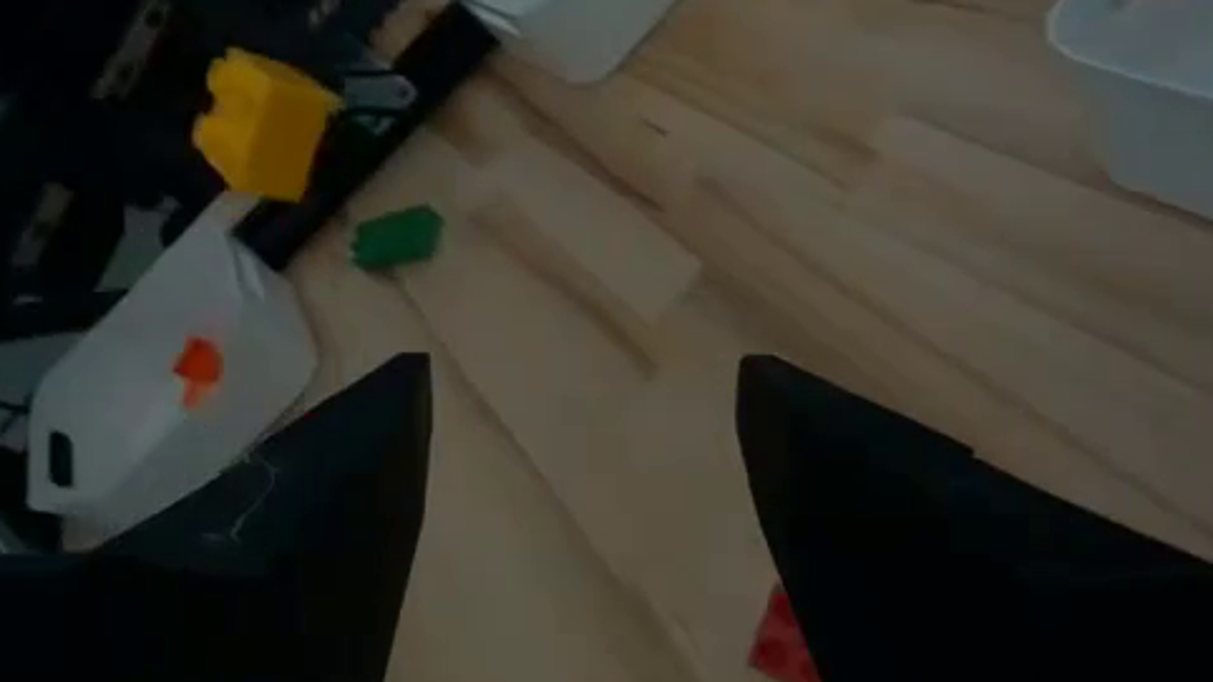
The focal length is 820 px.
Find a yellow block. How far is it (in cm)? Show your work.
Position in the image: (257, 137)
Edges: (239, 191), (281, 64)
Apparent span = √((281 − 239)² + (191 − 64)²) = 134 px
True span ≈ 3.5 cm
Distance = focal length × true span / apparent span = 820 × 3.5 / 134 = 21.4 cm
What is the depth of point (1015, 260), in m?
0.334
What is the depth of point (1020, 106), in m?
0.370
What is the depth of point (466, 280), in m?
0.521
